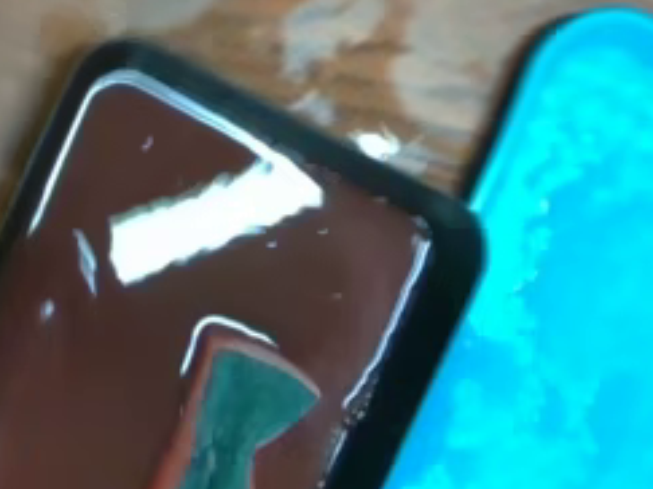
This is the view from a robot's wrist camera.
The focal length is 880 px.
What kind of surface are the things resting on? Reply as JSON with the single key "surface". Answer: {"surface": "brown, wood-like tabletop"}
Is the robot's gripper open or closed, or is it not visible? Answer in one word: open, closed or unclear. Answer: Unclear
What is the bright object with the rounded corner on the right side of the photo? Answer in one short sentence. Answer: It looks like a bright blue tray.
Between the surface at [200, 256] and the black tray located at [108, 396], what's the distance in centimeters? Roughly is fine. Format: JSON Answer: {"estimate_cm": 7}
